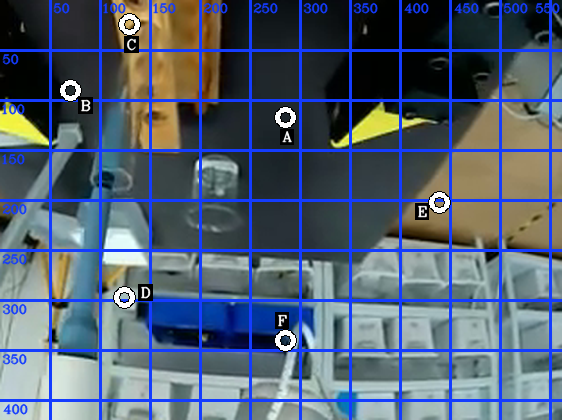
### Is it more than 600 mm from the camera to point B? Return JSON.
{"estimate": false}

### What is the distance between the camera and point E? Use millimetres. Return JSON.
{"estimate_mm": 2020}

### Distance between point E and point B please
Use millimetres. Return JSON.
{"estimate_mm": 2010}

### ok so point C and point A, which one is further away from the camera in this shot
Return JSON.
{"estimate": "point A"}

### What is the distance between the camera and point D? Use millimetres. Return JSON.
{"estimate_mm": 1825}

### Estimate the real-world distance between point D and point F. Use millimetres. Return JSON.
{"estimate_mm": 949}

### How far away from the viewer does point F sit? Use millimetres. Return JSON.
{"estimate_mm": 2102}

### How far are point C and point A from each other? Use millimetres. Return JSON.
{"estimate_mm": 235}

